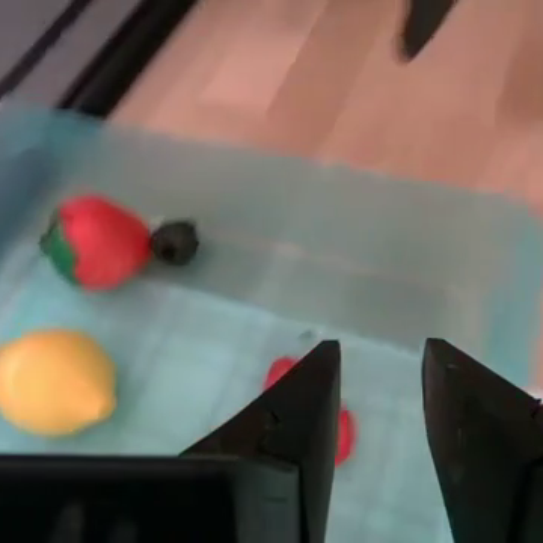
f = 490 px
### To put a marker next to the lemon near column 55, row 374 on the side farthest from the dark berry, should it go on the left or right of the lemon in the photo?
left

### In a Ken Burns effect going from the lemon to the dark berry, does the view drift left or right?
right

